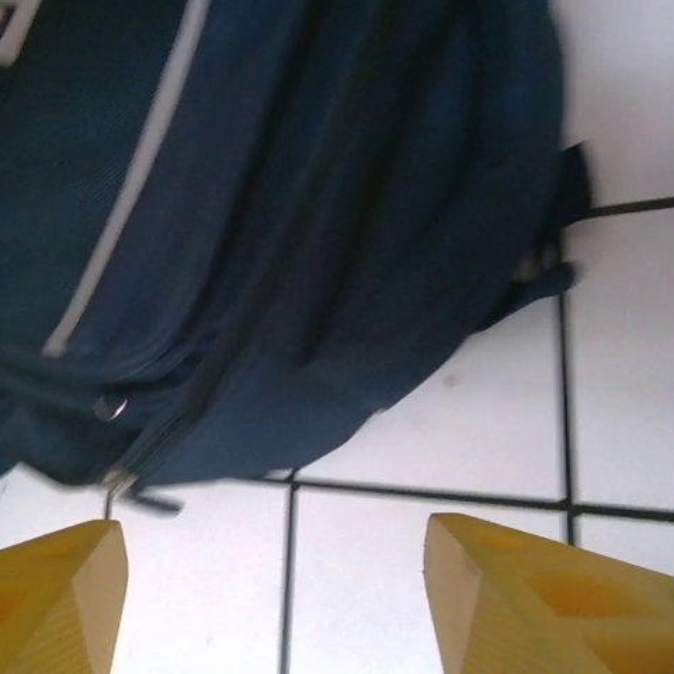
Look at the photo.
For alignment with the bag at [304, 211], the direction of travel is right.
The gripper's remaining advance to be level with the bag at [304, 211] is 10.7 cm.
